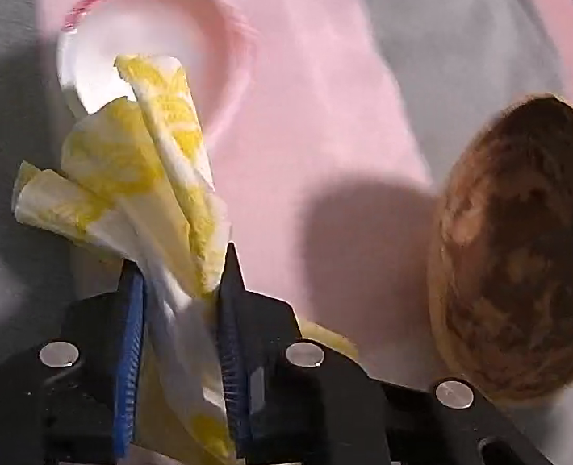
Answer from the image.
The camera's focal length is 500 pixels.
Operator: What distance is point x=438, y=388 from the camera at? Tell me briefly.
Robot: Maybe 80 mm.
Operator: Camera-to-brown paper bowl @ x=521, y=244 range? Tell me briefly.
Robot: Depth: 179 mm.
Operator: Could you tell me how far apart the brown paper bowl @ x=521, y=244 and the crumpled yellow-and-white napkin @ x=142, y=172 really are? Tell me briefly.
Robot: The distance is about 146 mm.
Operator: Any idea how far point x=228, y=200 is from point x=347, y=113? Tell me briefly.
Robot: Straight line: 60 mm.
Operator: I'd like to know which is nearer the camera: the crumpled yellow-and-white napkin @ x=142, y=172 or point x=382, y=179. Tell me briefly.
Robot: The crumpled yellow-and-white napkin @ x=142, y=172 is in front.
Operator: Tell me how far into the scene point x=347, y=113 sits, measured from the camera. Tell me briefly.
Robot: Roughly 178 mm.
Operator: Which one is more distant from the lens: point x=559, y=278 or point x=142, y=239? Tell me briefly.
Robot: My answer is point x=559, y=278.
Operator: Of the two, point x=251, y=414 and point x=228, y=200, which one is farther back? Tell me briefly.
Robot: It's point x=228, y=200.
